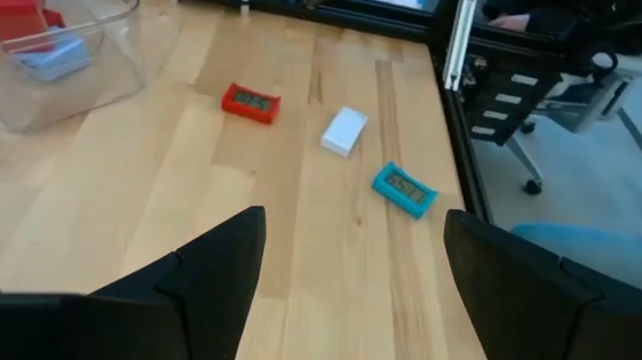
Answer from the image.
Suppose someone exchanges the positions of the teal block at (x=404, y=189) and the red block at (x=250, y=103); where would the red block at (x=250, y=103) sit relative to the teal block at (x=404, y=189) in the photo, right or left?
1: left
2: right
2

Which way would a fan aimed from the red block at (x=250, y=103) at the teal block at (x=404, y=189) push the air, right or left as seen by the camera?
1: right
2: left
1

